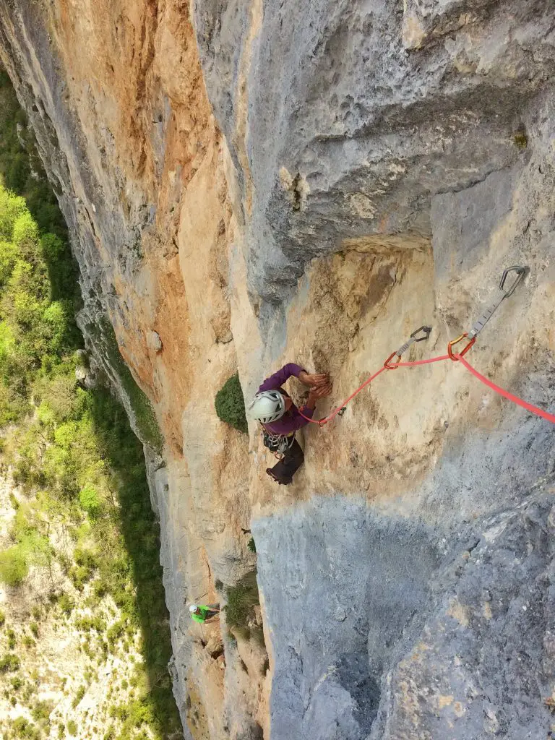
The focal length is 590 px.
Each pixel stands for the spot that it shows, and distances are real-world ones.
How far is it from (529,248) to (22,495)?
15.3 meters

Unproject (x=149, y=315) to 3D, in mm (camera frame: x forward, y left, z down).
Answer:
(11492, 2490, -1059)

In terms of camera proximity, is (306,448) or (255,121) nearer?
(255,121)

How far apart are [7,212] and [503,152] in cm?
1662

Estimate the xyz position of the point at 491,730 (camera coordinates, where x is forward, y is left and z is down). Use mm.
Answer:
(3082, -1115, 1879)

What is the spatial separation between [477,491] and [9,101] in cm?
1903

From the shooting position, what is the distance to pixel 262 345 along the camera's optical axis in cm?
784

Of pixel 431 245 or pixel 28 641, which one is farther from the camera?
pixel 28 641

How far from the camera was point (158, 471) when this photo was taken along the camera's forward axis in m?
14.0

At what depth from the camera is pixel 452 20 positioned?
3133mm

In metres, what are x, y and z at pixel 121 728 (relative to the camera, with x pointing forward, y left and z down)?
(13.70, 3.60, 8.30)

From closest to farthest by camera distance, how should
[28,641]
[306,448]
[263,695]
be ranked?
[306,448], [263,695], [28,641]

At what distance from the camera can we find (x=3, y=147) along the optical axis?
17828 mm

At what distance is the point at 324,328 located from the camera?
613cm

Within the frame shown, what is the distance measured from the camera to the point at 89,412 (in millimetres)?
16172

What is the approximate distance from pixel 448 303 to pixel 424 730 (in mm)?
2642

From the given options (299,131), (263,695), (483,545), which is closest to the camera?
(483,545)

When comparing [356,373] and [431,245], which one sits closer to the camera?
[431,245]

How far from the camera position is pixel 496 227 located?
12.1ft

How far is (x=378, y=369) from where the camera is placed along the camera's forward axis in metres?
5.49

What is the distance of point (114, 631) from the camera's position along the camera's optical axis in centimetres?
1441

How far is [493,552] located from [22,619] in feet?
47.8

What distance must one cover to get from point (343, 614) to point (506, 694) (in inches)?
106
